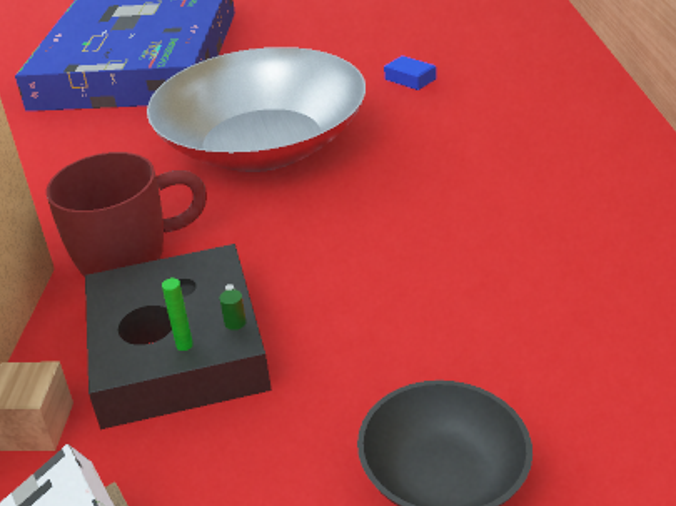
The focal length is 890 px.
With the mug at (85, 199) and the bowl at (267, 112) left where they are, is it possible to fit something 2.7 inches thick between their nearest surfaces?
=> nope
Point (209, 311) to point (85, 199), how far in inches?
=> 6.4 inches
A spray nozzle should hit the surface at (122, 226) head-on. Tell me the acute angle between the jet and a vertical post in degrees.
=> 89 deg
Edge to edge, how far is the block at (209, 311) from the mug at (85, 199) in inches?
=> 0.7 inches
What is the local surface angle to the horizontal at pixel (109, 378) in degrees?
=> 1 deg
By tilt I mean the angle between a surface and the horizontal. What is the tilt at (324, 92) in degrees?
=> 43 deg
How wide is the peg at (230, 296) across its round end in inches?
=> 0.5 inches
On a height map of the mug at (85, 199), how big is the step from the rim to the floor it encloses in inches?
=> 2.4 inches
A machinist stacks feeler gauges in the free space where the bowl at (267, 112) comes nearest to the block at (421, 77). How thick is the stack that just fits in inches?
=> 2.5 inches
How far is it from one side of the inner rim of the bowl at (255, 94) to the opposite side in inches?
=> 6.8 inches
